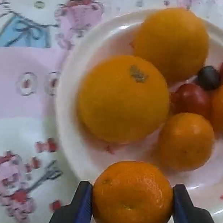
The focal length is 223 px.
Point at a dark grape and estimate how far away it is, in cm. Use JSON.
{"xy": [208, 78], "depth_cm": 18.8}
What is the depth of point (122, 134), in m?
0.142
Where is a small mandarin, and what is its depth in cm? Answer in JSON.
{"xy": [186, 142], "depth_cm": 14.5}
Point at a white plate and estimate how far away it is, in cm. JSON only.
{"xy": [73, 140], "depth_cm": 14.5}
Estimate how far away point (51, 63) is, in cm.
16.4
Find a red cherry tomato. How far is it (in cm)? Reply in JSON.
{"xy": [190, 100], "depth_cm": 17.0}
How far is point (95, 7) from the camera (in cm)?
18.4
